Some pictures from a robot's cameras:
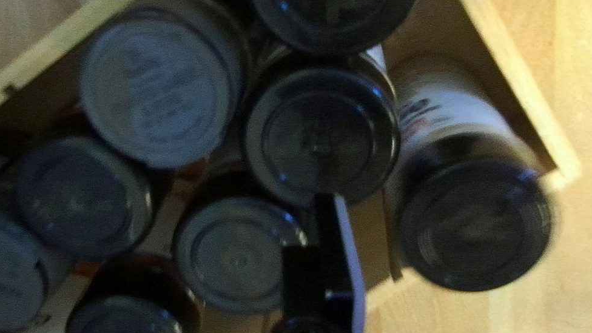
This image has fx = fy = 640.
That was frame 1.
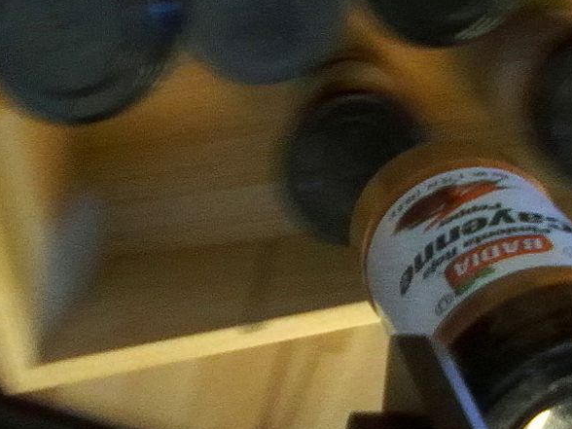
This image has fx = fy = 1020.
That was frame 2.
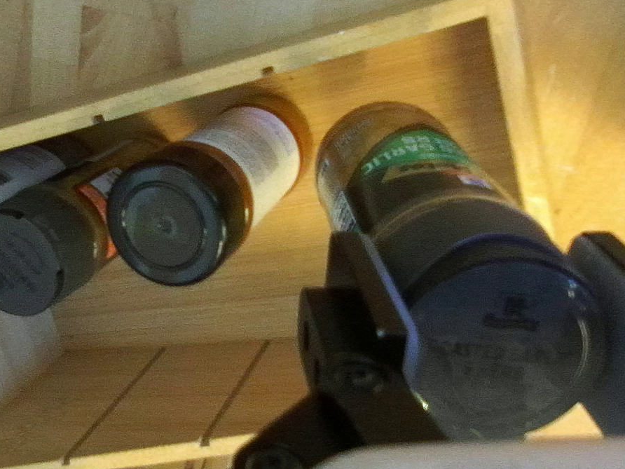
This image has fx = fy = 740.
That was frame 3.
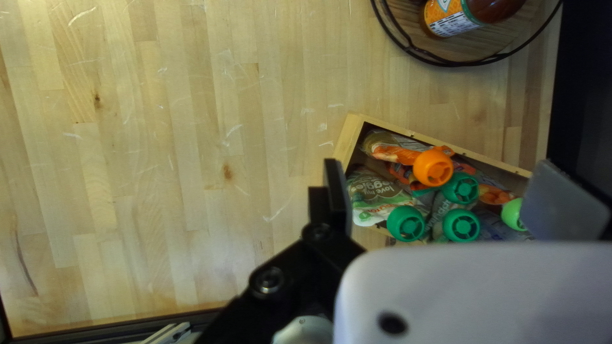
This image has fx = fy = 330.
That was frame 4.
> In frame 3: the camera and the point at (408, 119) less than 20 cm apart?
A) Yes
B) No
B
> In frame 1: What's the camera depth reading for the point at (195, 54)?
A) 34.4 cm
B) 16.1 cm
B
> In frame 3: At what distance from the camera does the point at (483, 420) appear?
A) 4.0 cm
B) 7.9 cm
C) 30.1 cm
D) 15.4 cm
D
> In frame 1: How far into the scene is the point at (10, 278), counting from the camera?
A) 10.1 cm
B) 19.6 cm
B
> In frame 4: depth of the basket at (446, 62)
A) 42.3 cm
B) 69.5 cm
A
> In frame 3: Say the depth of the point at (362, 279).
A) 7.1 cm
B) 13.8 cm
B
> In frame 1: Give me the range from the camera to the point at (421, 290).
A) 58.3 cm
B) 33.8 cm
B
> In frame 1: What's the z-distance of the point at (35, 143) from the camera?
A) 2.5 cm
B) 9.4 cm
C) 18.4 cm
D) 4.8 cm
C
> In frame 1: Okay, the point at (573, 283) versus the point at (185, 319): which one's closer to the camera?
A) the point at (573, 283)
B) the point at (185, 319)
B
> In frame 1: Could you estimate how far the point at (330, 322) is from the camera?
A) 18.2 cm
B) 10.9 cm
B
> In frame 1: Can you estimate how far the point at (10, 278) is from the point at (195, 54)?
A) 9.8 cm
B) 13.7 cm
A
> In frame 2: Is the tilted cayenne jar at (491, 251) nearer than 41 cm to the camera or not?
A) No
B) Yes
B
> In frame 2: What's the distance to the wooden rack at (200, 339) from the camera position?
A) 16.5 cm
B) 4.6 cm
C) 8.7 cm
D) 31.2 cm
D
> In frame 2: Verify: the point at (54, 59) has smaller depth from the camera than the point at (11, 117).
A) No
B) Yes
B
